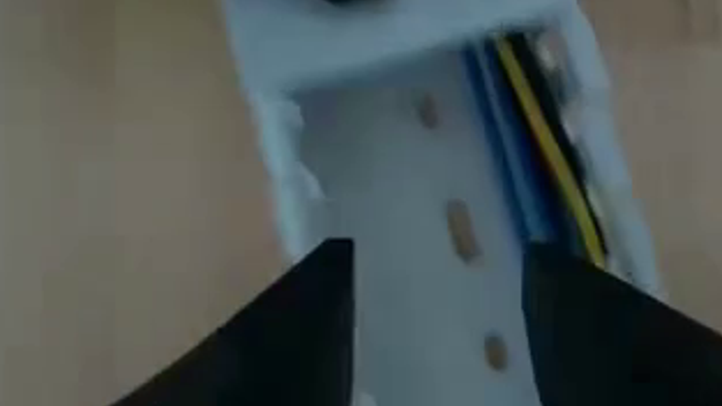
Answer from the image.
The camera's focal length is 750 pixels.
Prompt: Pixel (275, 347) and pixel (621, 84): which is further from the camera?
Response: Pixel (621, 84)

Prompt: How far off is pixel (234, 354) from whoever took this picture? A rough figure will do. Spell it out.
Response: Seventy-one millimetres

Prompt: Checking: how far is pixel (264, 284) from my camera right now? A rough figure will do. Spell it out.
Response: One hundred sixty-six millimetres

Prompt: Determine whether pixel (324, 395) is positioned at a distance of less than 60 millimetres from the camera. Return a boolean.
Response: False

